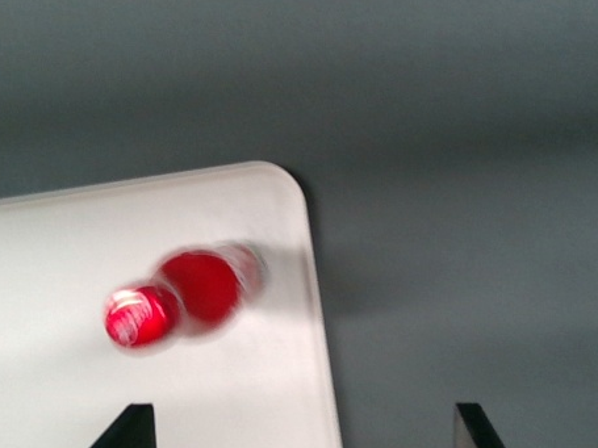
Q1. Find: distance between gripper tips and the tray at (49, 358). Answer in centimeters.
A1. Approximately 31.4 cm.

Q2. Work out how much the end effector should move sideways and vertically to point at the coke bottle at (187, 294). Answer in centimeters.
A2. I'd say 6.4 cm to the left and 1.1 cm up.

Q3. For this image, determine the depth of the coke bottle at (187, 294). Answer in centimeters.
A3. It's roughly 26.0 cm from the lens.

